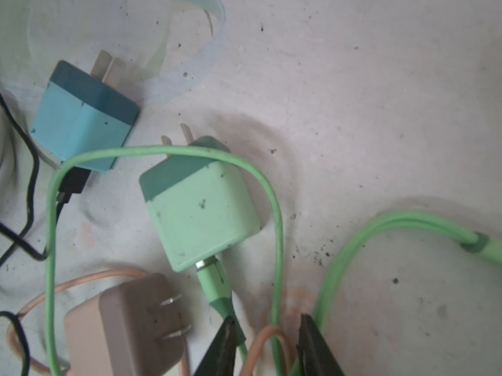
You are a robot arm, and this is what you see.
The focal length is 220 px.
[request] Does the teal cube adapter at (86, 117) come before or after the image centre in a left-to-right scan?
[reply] Before.
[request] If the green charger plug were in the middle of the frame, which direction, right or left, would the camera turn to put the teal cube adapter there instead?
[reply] Left.
